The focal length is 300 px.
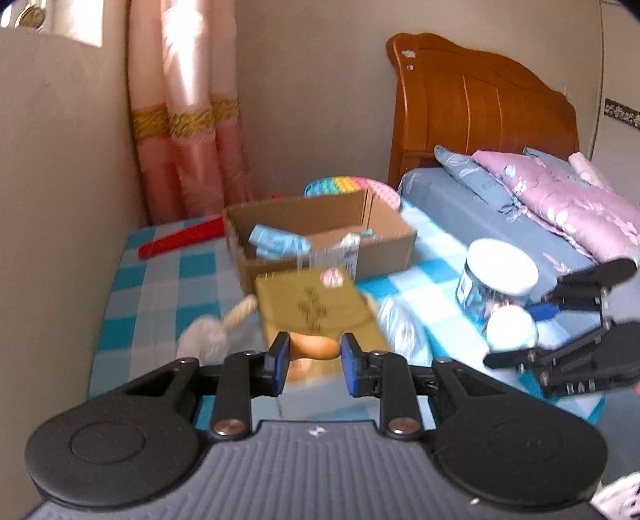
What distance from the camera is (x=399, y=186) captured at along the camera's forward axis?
1218mm

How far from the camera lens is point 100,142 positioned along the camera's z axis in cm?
34.4

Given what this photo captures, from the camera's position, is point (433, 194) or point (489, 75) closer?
point (433, 194)

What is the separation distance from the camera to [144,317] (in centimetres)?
31.9

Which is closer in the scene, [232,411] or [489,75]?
[232,411]

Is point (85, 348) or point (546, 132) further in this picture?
point (546, 132)

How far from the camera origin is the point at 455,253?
447 mm

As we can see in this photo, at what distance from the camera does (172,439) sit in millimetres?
51

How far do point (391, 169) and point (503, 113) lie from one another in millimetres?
741

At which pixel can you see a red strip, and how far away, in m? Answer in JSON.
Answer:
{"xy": [182, 238], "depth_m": 0.446}

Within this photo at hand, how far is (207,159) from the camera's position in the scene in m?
0.53

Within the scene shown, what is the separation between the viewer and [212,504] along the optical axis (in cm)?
3.6

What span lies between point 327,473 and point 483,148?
1.56m

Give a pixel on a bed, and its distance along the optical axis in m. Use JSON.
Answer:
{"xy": [500, 212], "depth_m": 0.868}

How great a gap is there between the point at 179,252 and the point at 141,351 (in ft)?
0.65

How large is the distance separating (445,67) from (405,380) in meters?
1.42

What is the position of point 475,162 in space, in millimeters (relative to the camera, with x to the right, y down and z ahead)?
(636, -424, 1014)

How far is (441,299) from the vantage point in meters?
0.36

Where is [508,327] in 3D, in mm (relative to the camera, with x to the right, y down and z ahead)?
(151, 46, 196)

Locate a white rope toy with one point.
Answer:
(207,336)
